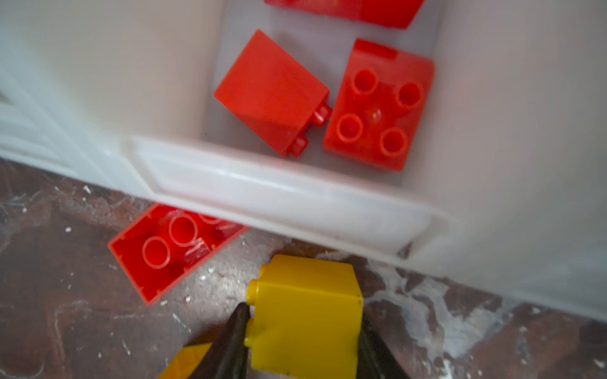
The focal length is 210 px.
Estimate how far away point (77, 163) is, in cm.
7.4
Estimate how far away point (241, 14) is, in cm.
10.3
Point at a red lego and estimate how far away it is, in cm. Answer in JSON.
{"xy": [272, 93], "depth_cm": 8.8}
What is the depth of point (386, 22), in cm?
9.0
